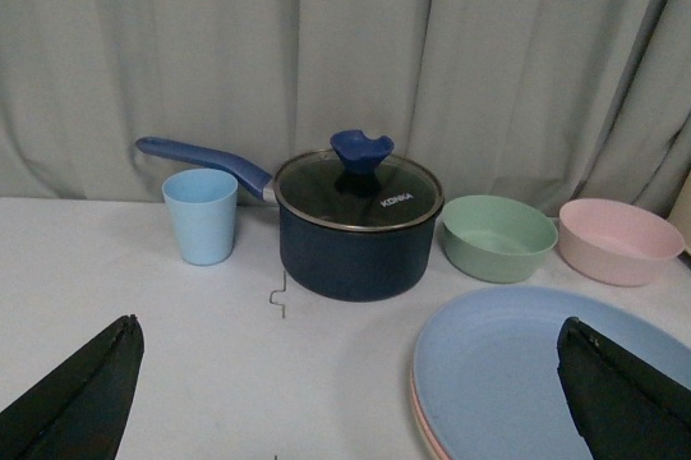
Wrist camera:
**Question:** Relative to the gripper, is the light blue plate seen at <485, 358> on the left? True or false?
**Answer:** false

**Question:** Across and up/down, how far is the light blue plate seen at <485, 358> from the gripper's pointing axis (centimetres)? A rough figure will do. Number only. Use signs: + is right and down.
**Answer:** 15, 25

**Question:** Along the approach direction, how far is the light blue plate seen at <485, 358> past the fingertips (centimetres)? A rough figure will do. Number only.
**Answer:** 23

